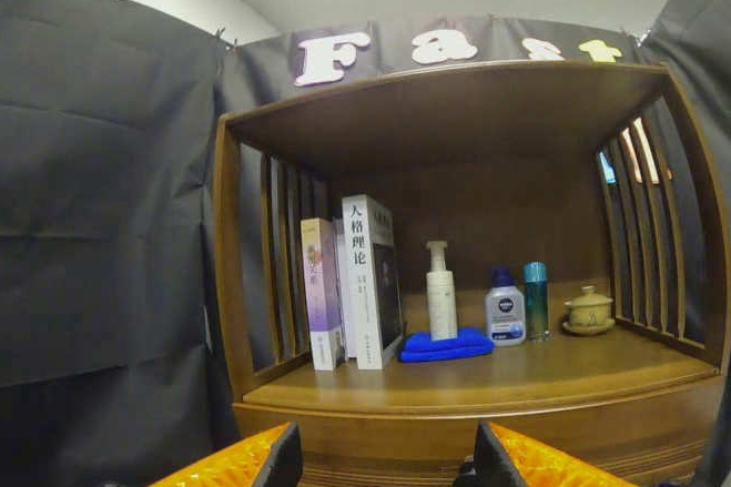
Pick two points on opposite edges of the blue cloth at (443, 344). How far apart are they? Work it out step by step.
True size ≈ 12.7 cm
Edges: (401, 350), (489, 339)
Size in the image = √((489 - 401)² + (350 - 339)²) = 89 px
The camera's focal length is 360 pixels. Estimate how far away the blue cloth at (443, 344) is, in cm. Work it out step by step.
Distance from the camera = focal length × true size / size in the image = 360 × 12.7 / 89 = 51.4 cm
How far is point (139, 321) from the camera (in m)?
0.733
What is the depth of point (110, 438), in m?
0.569
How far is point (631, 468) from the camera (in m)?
0.269
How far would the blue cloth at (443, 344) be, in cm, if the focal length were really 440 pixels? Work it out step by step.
Distance from the camera = focal length × true size / size in the image = 440 × 12.7 / 89 = 62.8 cm
